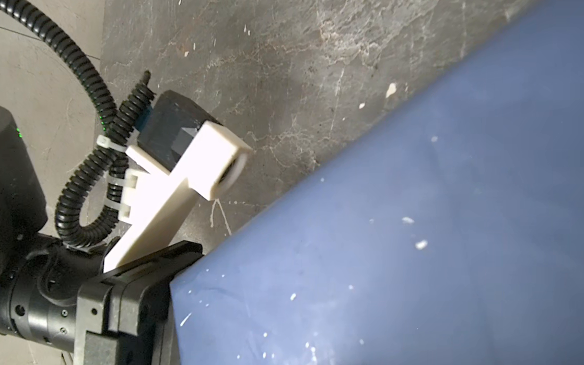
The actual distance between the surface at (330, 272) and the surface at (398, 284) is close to 2cm.
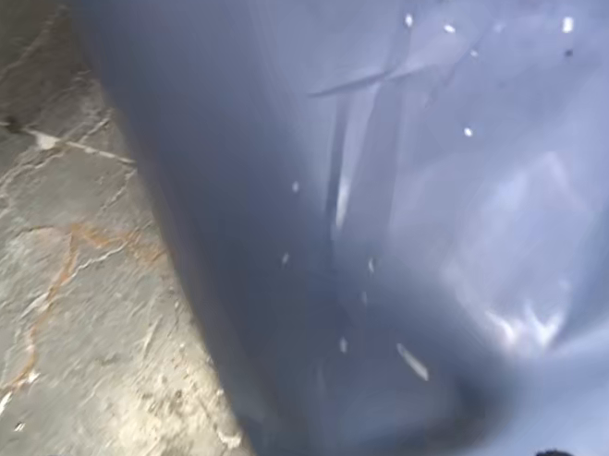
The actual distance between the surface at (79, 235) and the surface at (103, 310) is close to 2cm.
